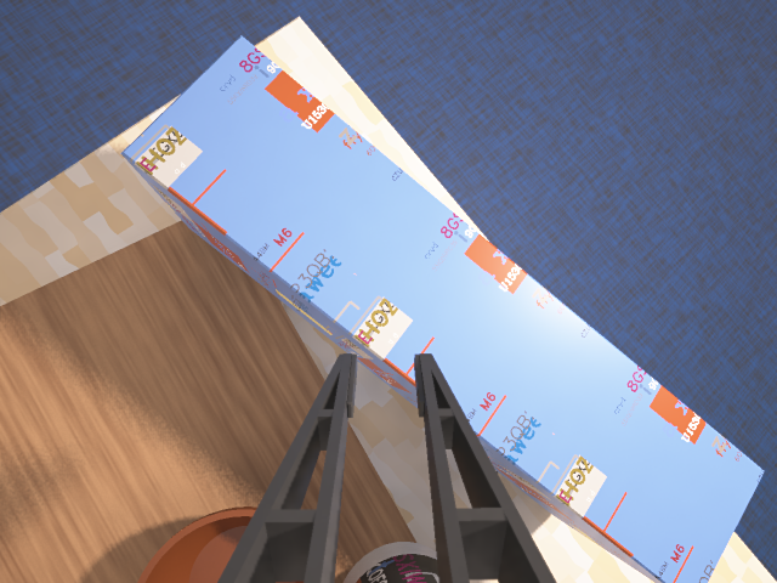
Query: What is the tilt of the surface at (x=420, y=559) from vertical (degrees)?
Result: 0
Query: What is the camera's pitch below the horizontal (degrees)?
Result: 77
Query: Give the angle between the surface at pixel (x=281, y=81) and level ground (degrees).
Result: 1
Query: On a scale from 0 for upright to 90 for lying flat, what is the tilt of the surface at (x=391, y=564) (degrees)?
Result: 0
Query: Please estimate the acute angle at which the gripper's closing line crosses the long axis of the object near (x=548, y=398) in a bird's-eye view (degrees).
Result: 38
